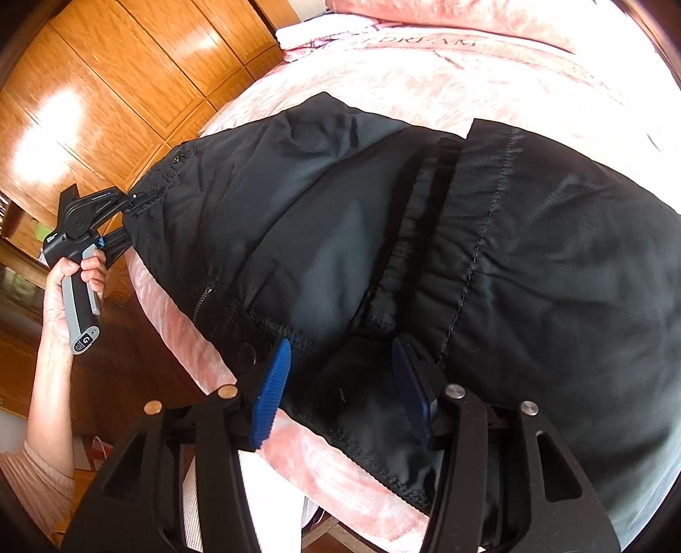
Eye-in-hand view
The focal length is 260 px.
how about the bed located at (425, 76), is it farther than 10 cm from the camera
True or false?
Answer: True
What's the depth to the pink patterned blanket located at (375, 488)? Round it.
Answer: Seen from the camera, the pink patterned blanket located at (375, 488) lies at a depth of 11 cm.
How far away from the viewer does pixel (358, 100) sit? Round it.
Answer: In camera coordinates, pixel (358, 100) has a depth of 27 cm.
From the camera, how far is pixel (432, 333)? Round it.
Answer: The estimated depth of pixel (432, 333) from the camera is 10 cm.
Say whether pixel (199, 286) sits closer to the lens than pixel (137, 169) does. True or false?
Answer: True
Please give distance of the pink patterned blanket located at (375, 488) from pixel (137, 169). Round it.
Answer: As the crow flies, the pink patterned blanket located at (375, 488) to pixel (137, 169) is 166 cm.
